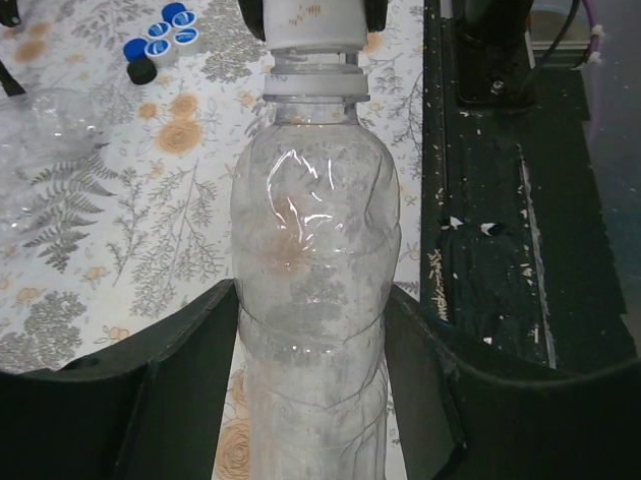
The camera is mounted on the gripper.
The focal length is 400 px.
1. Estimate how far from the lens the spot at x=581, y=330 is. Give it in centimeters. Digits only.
27.8
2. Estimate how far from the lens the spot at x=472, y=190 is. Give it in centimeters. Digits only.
34.0
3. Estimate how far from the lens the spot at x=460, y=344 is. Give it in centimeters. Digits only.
8.8
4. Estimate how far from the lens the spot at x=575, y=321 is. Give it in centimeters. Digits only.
28.1
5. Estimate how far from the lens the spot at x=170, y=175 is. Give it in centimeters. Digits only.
37.1
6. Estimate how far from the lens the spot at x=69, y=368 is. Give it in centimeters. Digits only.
7.2
